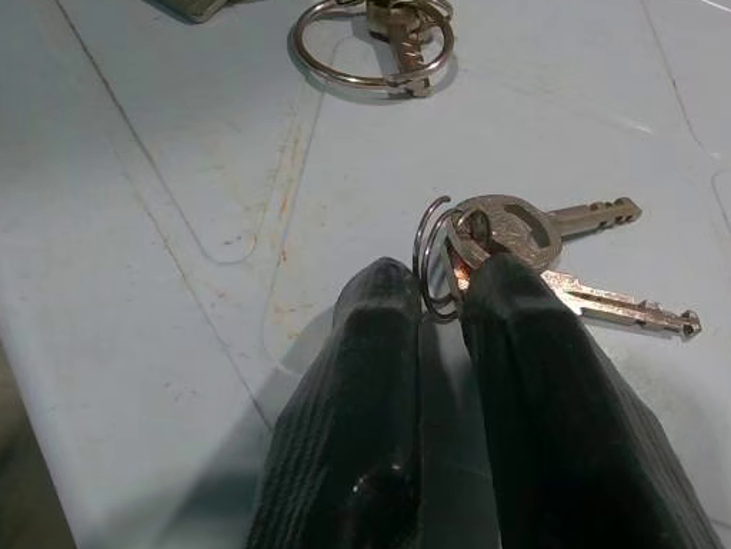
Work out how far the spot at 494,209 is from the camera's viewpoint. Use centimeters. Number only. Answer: 12.8
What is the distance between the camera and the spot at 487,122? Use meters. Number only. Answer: 0.143
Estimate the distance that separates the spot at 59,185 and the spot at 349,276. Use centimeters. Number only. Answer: 5.8
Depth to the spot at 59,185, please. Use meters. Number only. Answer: 0.112
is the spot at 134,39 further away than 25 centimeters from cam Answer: No
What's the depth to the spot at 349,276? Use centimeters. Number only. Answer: 11.4
